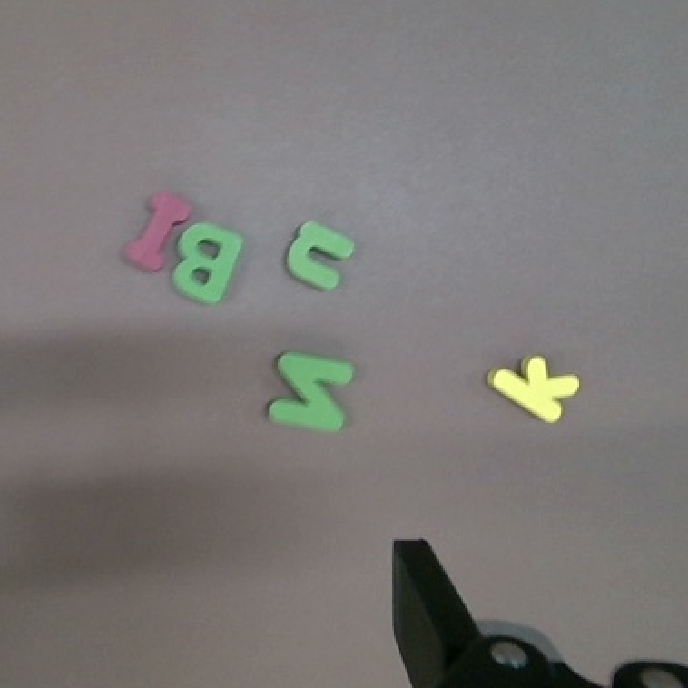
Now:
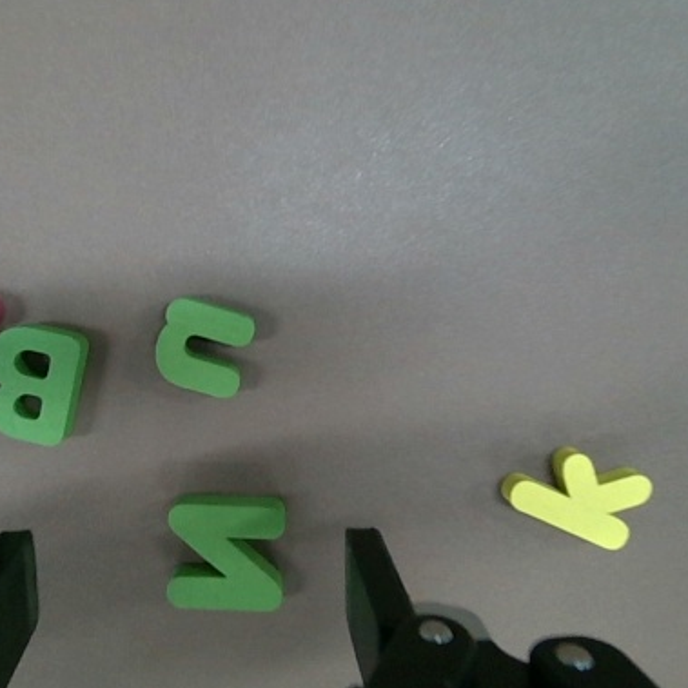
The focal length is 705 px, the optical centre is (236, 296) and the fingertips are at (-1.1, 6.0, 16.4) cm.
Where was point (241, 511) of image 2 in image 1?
[325, 364]
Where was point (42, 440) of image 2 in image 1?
[206, 299]
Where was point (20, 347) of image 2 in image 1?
[202, 237]
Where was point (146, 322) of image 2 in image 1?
[282, 231]
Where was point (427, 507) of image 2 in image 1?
[440, 380]
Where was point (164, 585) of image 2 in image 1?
[268, 404]
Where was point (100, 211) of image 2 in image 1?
[265, 159]
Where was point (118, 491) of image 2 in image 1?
[247, 339]
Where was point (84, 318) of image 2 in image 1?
[243, 223]
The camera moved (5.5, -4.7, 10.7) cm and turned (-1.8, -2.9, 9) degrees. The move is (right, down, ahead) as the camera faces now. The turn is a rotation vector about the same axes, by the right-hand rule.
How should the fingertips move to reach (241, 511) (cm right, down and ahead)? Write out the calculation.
Match in image 1: (325, 364)
Lens distortion: small
Without the rotation = (325, 364) rotated by (1.8, 2.9, -9) degrees = (369, 325)
Disparity in y = 325 - 511 = -186 px
Pixels from centre = 325 - 296 = 29 px
Depth = (focal length × move down - pixels from centre × move ahead) / disparity = (705 × (-4.7) - 29 × 10.7) / (-186) = (-3313.5 - 310.3) / (-186) = -3623.8 / (-186) = 19.5 cm
Right of the camera = (x - centre x) × depth / focal length = (241 - 236) × 19.5 / 705 = 0.1 cm
Down from the camera = (y - centre y) × depth / focal length = (511 - 296) × 19.5 / 705 = 5.9 cm
From the fingertips = (right, down, depth) - fingertips = (0.1, 5.9, 19.5) - (-1.1, 6.0, 16.4) = (1.2, -0.1, 3.1) cm
Between the fingers? no
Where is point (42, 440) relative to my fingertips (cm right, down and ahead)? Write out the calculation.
Match in image 1: (206, 299)
Lens distortion: small
Without the rotation = (206, 299) rotated by (1.8, 2.9, -9) degrees = (241, 279)
Disparity in x = 241 - 42 = 199 px
Pixels from centre = 241 - 236 = 5 px
Depth = (focal length × move right - pixels from centre × move ahead) / disparity = (705 × 5.5 - 5 × 10.7) / 199 = (3877.5 - 53.5) / 199 = 3824 / 199 = 19.2 cm
Right of the camera = (x - centre x) × depth / focal length = (42 - 236) × 19.2 / 705 = -5.3 cm
Down from the camera = (y - centre y) × depth / focal length = (440 - 296) × 19.2 / 705 = 3.9 cm
From the fingertips = (right, down, depth) - fingertips = (-5.3, 3.9, 19.2) - (-1.1, 6.0, 16.4) = (-4.2, -2.1, 2.8) cm
Between the fingers? no
